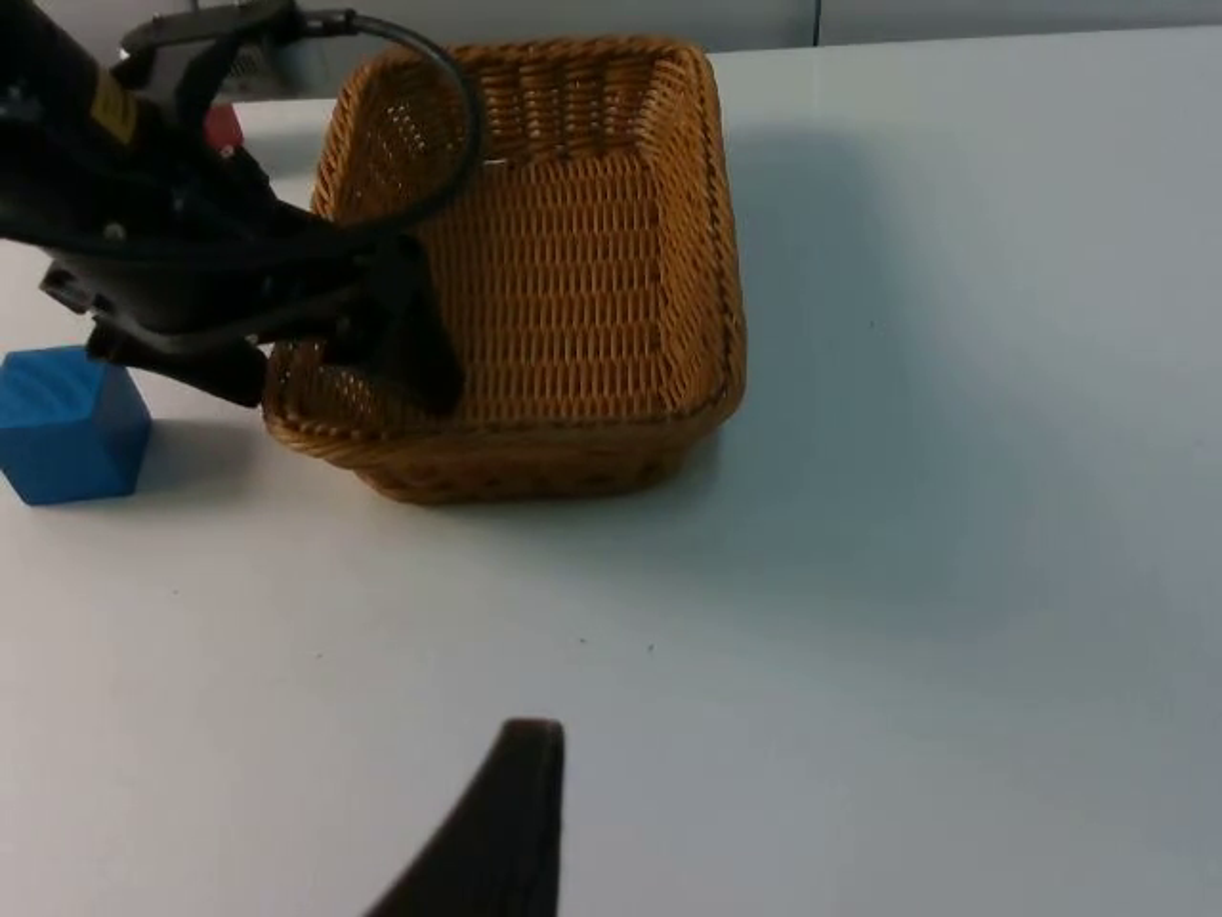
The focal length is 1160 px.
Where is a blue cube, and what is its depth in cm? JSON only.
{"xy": [69, 425], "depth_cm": 50.0}
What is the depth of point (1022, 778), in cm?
41.6
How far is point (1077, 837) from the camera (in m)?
0.401
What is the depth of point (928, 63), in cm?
73.0
